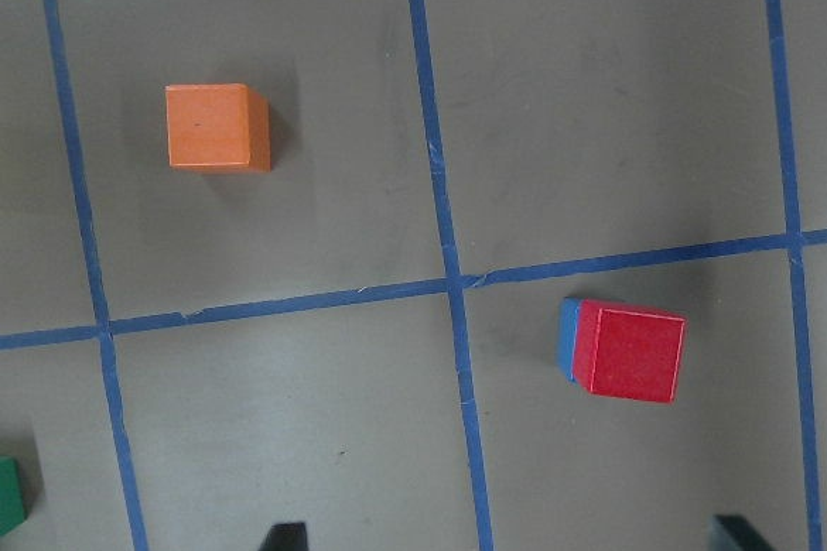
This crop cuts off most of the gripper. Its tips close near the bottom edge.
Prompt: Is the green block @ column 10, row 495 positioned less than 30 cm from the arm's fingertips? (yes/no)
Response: No.

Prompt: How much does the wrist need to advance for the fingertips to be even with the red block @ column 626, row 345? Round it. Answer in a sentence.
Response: The remaining forward travel before the fingers are even with the red block @ column 626, row 345 is 20 cm.

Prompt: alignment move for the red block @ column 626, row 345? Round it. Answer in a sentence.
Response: Lining up the fingers on the red block @ column 626, row 345 means moving them 8 cm to the right and 1 cm up.

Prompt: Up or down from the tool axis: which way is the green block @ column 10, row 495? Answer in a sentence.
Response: In the end effector's frame, the vertical direction toward the green block @ column 10, row 495 is down.

